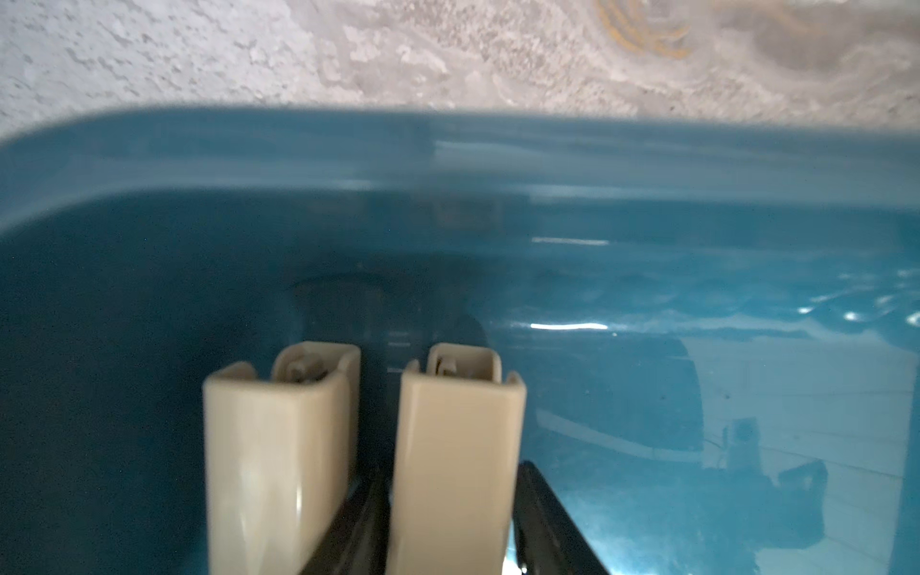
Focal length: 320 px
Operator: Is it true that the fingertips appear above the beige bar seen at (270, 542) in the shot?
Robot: yes
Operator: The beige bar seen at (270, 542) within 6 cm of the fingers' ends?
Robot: yes
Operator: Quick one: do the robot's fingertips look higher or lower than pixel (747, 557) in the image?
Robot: higher
